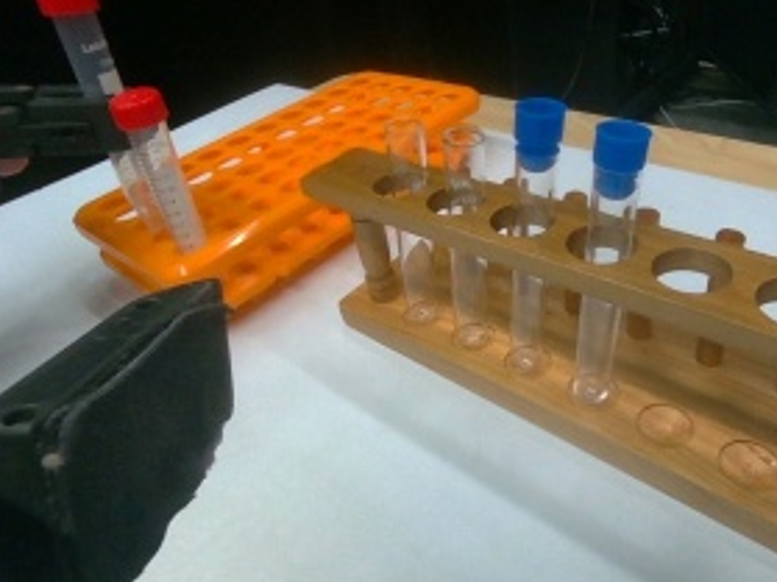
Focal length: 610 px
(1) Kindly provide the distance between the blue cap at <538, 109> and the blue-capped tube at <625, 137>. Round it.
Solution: 0.03 metres
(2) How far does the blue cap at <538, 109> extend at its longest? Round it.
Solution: 0.02 metres
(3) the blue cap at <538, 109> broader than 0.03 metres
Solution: No
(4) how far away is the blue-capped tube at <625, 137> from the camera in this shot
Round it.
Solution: 0.17 metres
